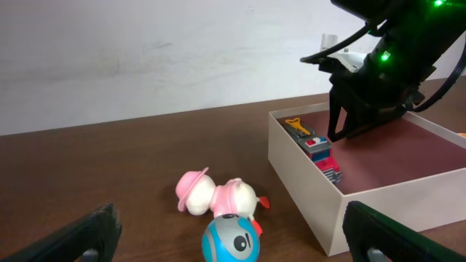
In this picture, how far from the camera is the pink toy at (230,199)? Answer in centimeters.
=> 28.4cm
left/right + up/down from the tool axis to the blue-and-grey ball toy at (230,236)
Answer in centimeters.
=> Left: 0.3cm and down: 11.3cm
Figure out whether the box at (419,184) lies left or right of the hand.
=> Right
Which way is the pink toy at (230,199) from the fingertips, left or right, and how far? Answer in centimeters.
=> Left: 0.4cm
Along the gripper's pointing direction, would the box lie beyond a 6.4cm advance? Yes or no?
=> Yes
How far ahead, along the approach direction, is the blue-and-grey ball toy at (230,236) from the gripper fingers? Answer in centimeters.
=> 8.3cm
